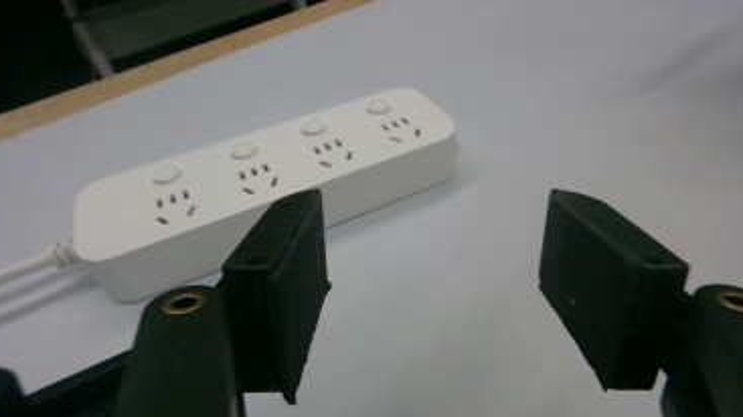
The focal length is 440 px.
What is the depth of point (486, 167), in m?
0.280
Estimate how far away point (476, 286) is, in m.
0.216
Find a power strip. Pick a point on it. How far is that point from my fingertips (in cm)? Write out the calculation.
Where the fingertips would meet: pixel (424, 224), depth ~ 10.8 cm
Power strip: pixel (164, 215), depth ~ 21.5 cm
Forward = object depth - fingertip depth = 21.5 - 10.8 = 10.7 cm
Right of the fingertips ~ -12.3 cm
Down from the fingertips ~ -0.9 cm
Distance = sqrt(forward**2 + right**2 + down**2) = sqrt(10.7**2 + (-12.3)**2 + (-0.9)**2) = 16.3 cm
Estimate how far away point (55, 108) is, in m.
0.375
